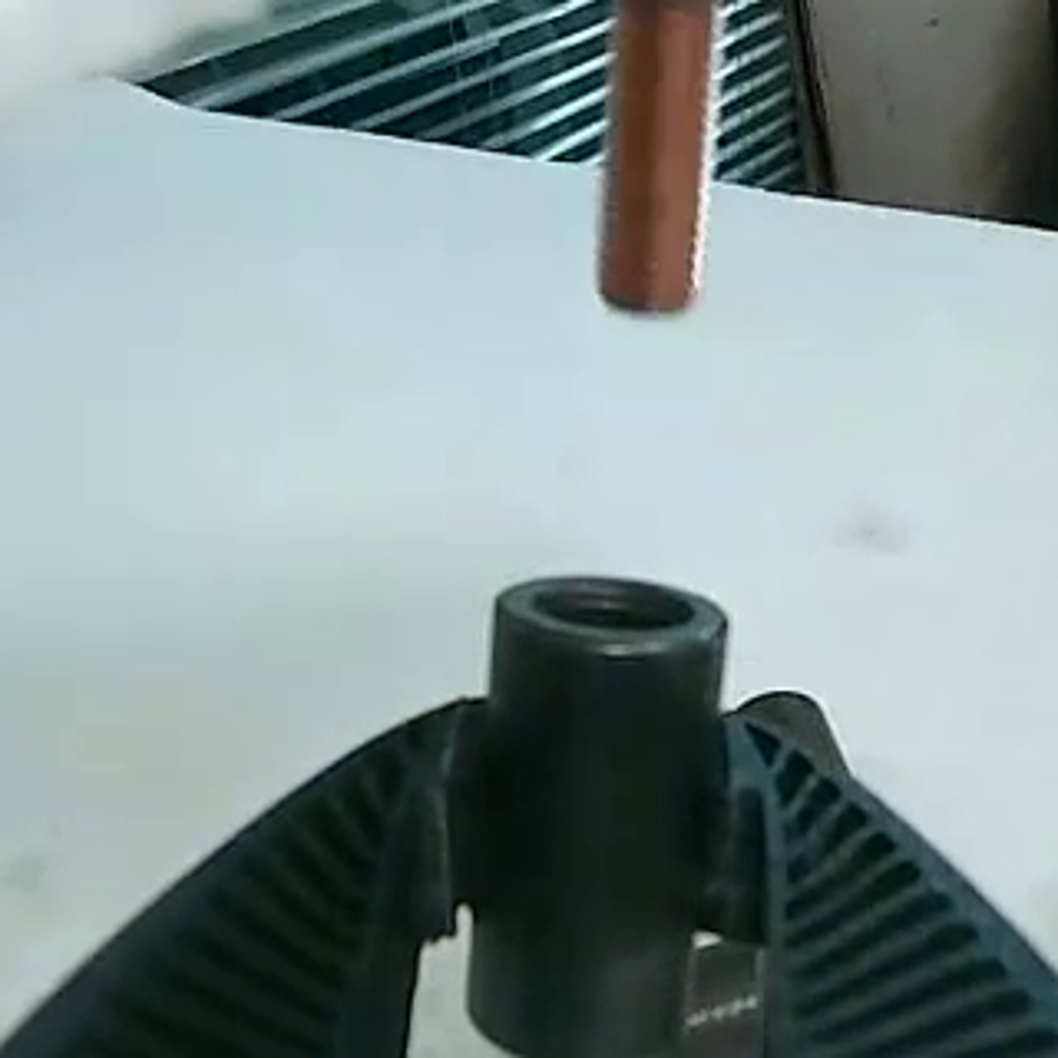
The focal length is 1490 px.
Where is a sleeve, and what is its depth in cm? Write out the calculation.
Location: (596, 838)
Edge pixels: (454, 819), (721, 829)
Size in the image = √((721 - 454)² + (829 - 819)²) = 267 px
Real size ≈ 2.2 cm
Depth = focal length × real size / size in the image = 1490 × 2.2 / 267 = 12.3 cm
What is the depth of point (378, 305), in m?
0.450
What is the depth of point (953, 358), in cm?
39.1
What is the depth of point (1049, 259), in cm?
44.0
